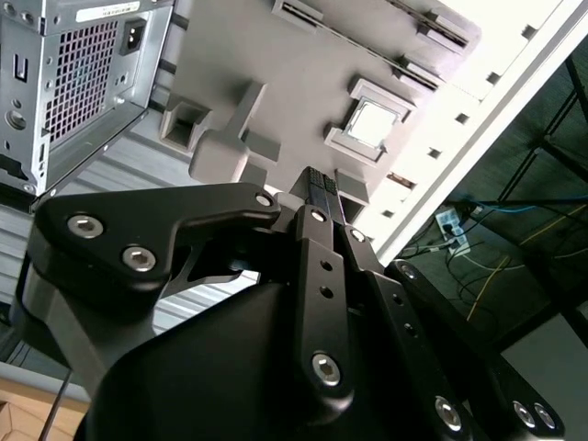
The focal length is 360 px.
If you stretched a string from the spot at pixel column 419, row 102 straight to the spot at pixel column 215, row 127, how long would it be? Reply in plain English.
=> In the real scene, the spot at pixel column 419, row 102 and the spot at pixel column 215, row 127 are separated by 7.4 inches, point to point.
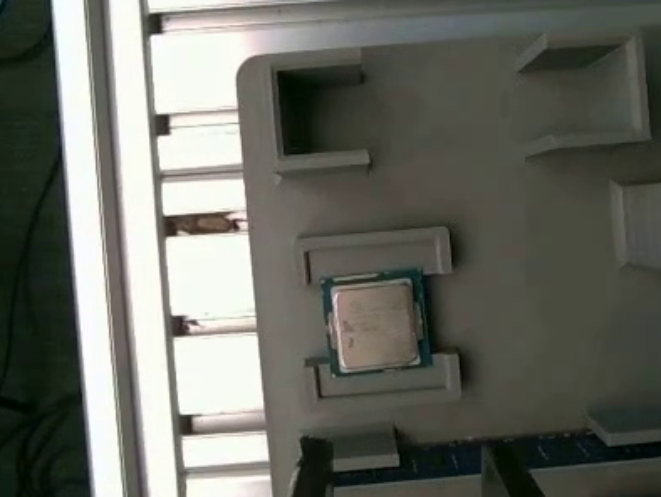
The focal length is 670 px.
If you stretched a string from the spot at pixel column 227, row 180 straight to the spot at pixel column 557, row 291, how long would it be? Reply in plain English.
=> In the real scene, the spot at pixel column 227, row 180 and the spot at pixel column 557, row 291 are separated by 5.4 inches, point to point.
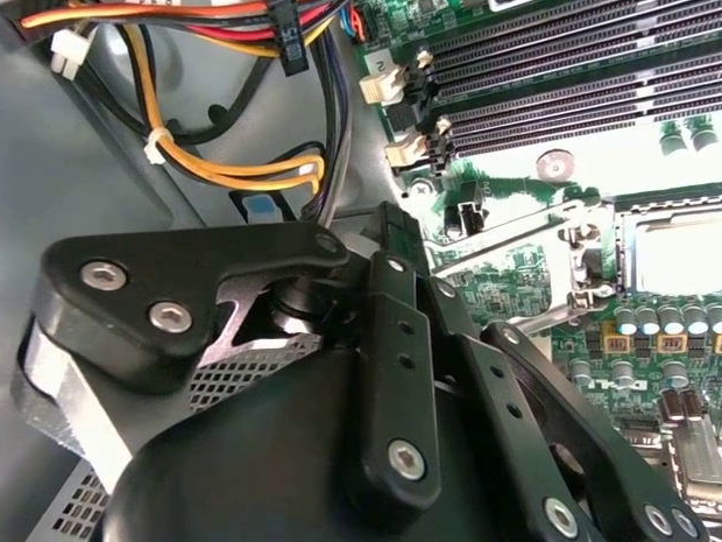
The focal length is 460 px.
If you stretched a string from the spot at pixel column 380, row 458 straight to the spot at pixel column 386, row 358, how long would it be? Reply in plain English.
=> In the real scene, the spot at pixel column 380, row 458 and the spot at pixel column 386, row 358 are separated by 0.9 inches, point to point.
